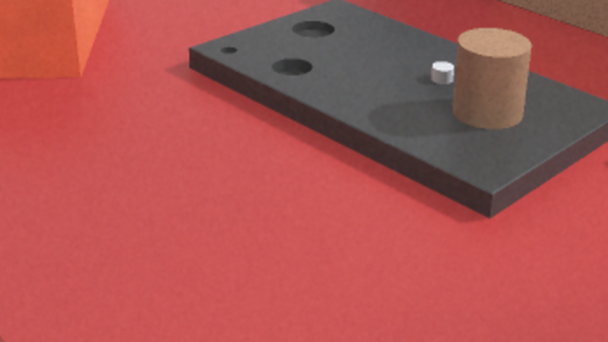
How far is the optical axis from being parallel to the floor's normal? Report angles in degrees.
59 deg

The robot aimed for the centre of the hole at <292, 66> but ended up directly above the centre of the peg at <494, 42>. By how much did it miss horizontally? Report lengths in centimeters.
9.0 centimeters

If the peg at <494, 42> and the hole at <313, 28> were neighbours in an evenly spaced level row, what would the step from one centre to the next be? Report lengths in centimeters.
11.0 centimeters

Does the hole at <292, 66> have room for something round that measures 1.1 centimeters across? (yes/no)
yes

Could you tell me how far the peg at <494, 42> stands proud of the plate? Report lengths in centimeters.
3.1 centimeters

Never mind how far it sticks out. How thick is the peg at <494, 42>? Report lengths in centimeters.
2.9 centimeters

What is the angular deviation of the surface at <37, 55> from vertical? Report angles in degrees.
0 deg

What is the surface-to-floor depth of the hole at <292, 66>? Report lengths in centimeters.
0.6 centimeters

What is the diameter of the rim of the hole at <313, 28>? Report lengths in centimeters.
2.1 centimeters

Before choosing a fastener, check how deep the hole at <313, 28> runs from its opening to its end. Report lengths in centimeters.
0.5 centimeters

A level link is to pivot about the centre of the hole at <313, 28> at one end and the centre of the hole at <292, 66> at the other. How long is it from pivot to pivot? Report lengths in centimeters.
4.4 centimeters

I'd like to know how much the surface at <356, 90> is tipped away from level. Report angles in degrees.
0 deg

